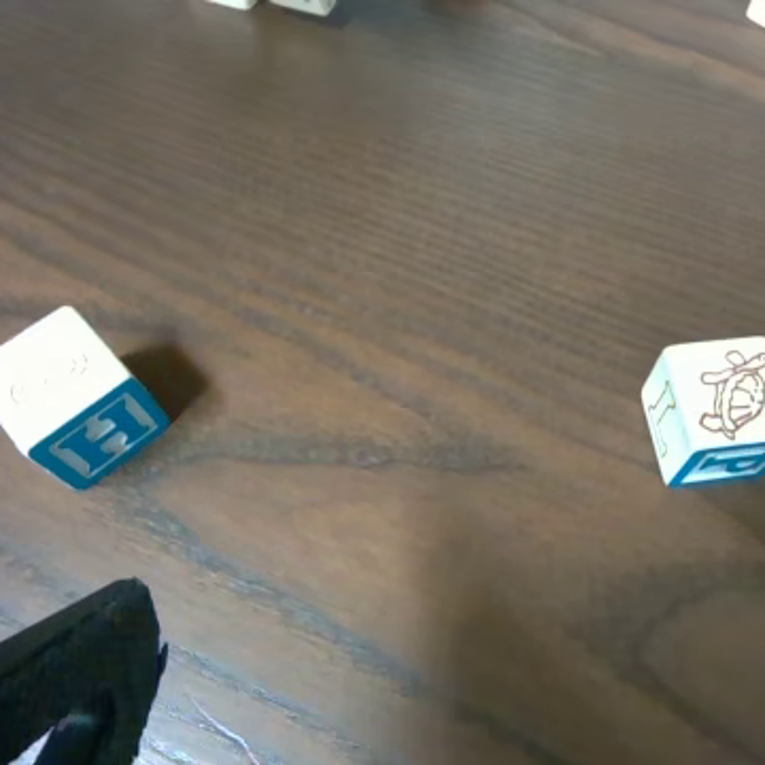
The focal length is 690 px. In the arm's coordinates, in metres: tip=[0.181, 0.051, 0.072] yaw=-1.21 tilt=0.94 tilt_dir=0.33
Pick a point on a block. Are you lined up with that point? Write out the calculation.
Block: pixel (79, 415)
Going straight down, the gripper lands at: (468, 692)
Gap right in the image ~ -0.097 m
Gap up in the image ~ 0.058 m
Image right, in the arm's axes = (cos(yaw), sin(yaw)) = (cos(-1.21), sin(-1.21)) = (0.353, -0.936)
Image up, in the arm's axes = (-sin(yaw), cos(yaw)) = (0.936, 0.353)
Move = gap right * image right + gap up * image up = -0.097 * (0.353, -0.936) + 0.058 * (0.936, 0.353) = (0.020, 0.111) m
Target = tip + move = (0.181, 0.051) + (0.020, 0.111) = (0.201, 0.162) m
Length of the move = sqrt(0.020**2 + 0.111**2) = 0.113 m
Lined up (within 0.02 m)? 0.113 >= 0.02, so no
